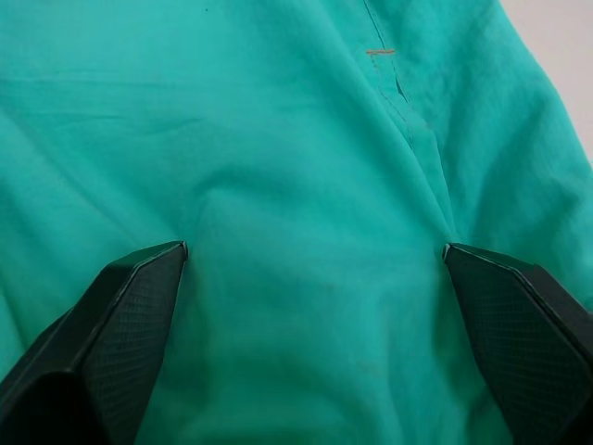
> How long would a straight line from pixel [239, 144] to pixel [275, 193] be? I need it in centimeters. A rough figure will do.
The distance is about 2 centimeters.
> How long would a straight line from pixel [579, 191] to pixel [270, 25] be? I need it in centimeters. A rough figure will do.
The distance is about 10 centimeters.
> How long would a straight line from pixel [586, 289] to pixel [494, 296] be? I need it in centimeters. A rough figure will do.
The distance is about 3 centimeters.
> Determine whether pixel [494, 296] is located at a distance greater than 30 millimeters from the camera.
yes
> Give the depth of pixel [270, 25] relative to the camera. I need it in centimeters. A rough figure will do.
The camera is 11 centimeters from pixel [270, 25].
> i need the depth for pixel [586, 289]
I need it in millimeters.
The camera is 86 millimeters from pixel [586, 289].
